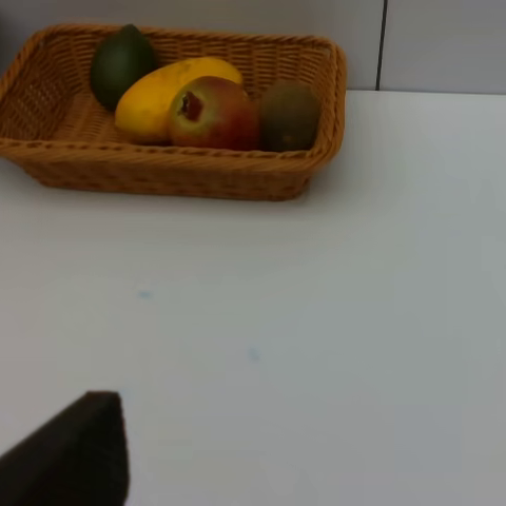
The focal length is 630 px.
**Question:** How far does the hand have to reach forward to get level with the orange basket seen at (169, 175)?
A. 182.4 cm
B. 41.1 cm
C. 19.5 cm
D. 86.5 cm
**Answer:** B

**Question:** How should I move, left or right, to get my gripper in line with the orange basket seen at (169, 175)?
A. right
B. left
**Answer:** B

